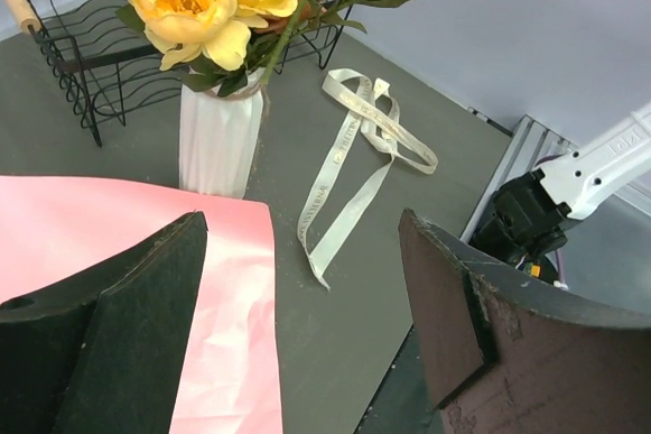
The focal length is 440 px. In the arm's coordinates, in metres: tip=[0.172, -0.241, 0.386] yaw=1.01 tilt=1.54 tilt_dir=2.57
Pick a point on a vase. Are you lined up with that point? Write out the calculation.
Vase: pixel (219, 126)
Spot straight below the gripper: (228, 410)
Gap right in the picture: about -0.042 m
Gap up in the picture: about 0.202 m
Picture right, in the arm's axes = (cos(yaw), sin(yaw)) = (cos(1.01), sin(1.01)) = (0.532, 0.847)
Picture up, in the arm's axes = (-sin(yaw), cos(yaw)) = (-0.847, 0.532)
Move = gap right * picture right + gap up * picture up = -0.042 * (0.532, 0.847) + 0.202 * (-0.847, 0.532) = (-0.193, 0.072) m
Target = tip + move = (0.172, -0.241) + (-0.193, 0.072) = (-0.021, -0.169) m
Distance to move = sqrt((-0.193)^2 + 0.072^2) = 0.206 m
Lined up (within 0.02 m)? 0.206 >= 0.02, so no
